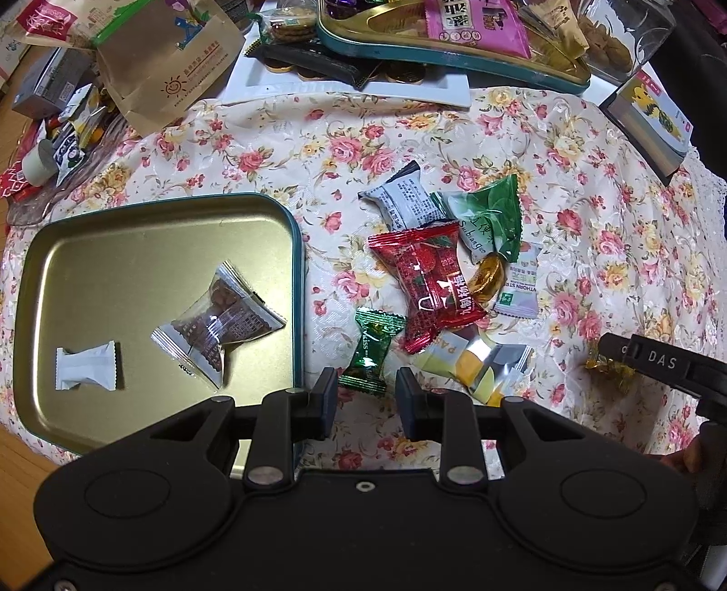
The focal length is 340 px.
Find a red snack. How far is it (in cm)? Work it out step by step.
Pixel: (422, 255)
Edges: (411, 229), (446, 329)
Apparent size = sqrt((446 - 411)**2 + (329 - 229)**2) = 106 px
True size ~ 7.3 cm
Depth = focal length * true size / apparent size = 340 * 7.3 / 106 = 23.4 cm
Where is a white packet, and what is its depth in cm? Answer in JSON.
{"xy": [92, 366], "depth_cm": 21.3}
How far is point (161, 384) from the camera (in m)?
0.230
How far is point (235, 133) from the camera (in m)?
0.260
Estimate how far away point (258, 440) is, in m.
0.072
